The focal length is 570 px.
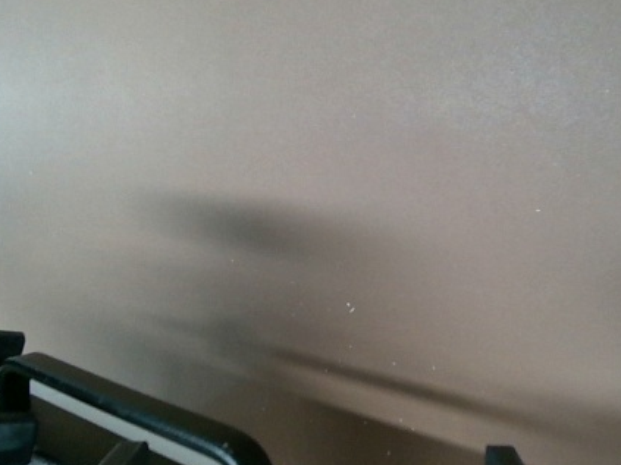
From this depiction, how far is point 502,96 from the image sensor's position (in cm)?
26.9

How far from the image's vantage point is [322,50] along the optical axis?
329 mm

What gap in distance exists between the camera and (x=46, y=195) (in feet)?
1.697

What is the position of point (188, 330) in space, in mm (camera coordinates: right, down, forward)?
(-89, 73, 425)

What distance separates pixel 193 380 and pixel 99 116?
217 mm

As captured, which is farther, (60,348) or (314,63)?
(60,348)

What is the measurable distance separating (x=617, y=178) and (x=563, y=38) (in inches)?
2.67

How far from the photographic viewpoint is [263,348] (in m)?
0.382

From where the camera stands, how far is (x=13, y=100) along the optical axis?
0.533 metres

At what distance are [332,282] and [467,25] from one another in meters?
0.161

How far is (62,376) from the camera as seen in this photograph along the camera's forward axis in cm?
32.4

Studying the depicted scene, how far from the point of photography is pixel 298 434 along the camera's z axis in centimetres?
37.4

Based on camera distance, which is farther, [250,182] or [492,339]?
[250,182]

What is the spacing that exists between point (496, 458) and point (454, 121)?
19.1 cm

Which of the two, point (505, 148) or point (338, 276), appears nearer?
point (505, 148)

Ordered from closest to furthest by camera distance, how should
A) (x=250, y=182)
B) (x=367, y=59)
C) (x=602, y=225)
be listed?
(x=602, y=225), (x=367, y=59), (x=250, y=182)

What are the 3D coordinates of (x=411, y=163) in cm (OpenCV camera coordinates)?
(5.4, -3.7, 30.2)

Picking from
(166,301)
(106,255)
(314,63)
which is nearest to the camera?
(314,63)

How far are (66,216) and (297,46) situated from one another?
0.903 feet

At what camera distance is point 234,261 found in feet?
1.275

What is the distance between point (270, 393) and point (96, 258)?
20.0 cm

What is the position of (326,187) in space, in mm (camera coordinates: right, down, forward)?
(10, -27, 337)

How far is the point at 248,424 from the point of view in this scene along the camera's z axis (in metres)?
0.401
